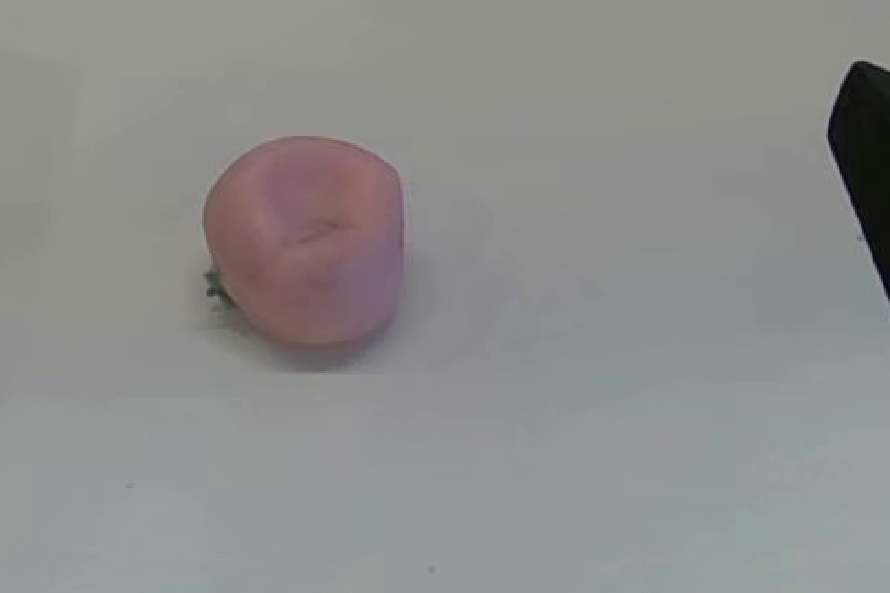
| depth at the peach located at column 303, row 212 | 35 cm |
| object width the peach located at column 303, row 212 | 6 cm |
